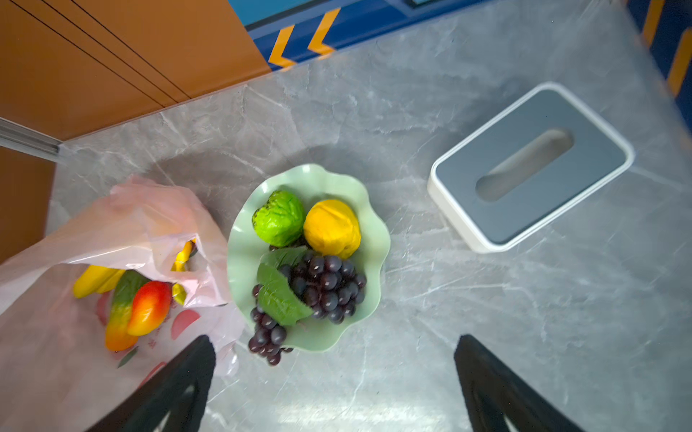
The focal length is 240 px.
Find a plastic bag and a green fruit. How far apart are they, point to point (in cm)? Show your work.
Plastic bag: pixel (83, 371), depth ≈ 39.3 cm
Green fruit: pixel (279, 216), depth ≈ 31.8 cm
Difference in the image plane ≈ 41.2 cm
Depth difference = 39.3 - 31.8 = 7.5 cm
Straight-line distance = sqrt(difference in the image plane^2 + depth difference^2) = sqrt(41.2^2 + 7.5^2) = 41.9 cm
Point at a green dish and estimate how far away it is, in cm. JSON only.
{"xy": [315, 185], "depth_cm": 35.4}
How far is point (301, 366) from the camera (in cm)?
35.2
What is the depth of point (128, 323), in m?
0.393
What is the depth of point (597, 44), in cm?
34.3
